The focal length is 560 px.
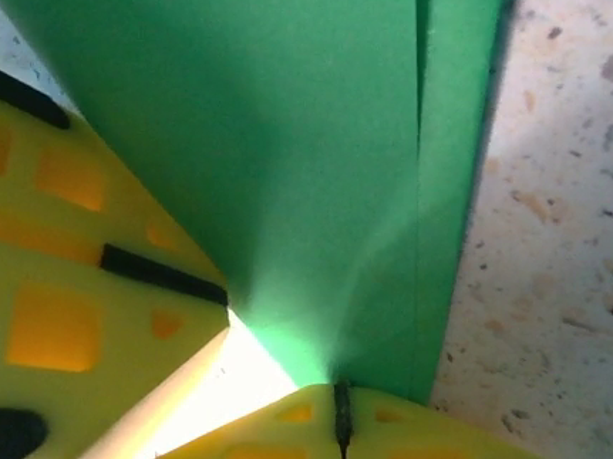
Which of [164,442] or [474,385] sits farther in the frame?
[164,442]

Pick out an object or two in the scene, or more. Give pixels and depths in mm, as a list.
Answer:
- paper (279, 105): 70 mm

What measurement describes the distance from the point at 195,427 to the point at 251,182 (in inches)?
2.87

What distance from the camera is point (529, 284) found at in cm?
6.6

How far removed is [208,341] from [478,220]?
0.130 ft

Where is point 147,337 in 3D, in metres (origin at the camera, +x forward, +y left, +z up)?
(0.070, 0.019, -0.013)

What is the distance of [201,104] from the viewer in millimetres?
76

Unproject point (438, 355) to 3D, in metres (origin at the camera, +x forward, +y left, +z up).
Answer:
(0.079, -0.019, -0.018)

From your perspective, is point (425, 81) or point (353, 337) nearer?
point (425, 81)

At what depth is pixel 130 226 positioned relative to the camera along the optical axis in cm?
8.1

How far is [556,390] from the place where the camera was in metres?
0.07

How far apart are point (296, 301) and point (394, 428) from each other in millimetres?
24

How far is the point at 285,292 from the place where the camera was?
0.09 m

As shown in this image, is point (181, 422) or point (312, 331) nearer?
point (312, 331)

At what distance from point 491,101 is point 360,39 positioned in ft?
0.05

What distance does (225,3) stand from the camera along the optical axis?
0.07 m

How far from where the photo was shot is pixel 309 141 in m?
0.07

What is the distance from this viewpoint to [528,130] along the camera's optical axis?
58 mm
